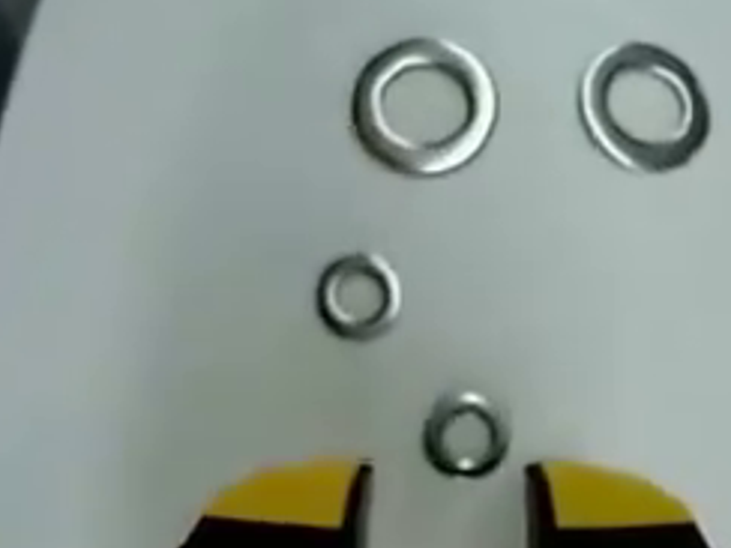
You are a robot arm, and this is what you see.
A gripper closing on the small washer at pixel [627, 151] needs an opening of about 1.4 inches.
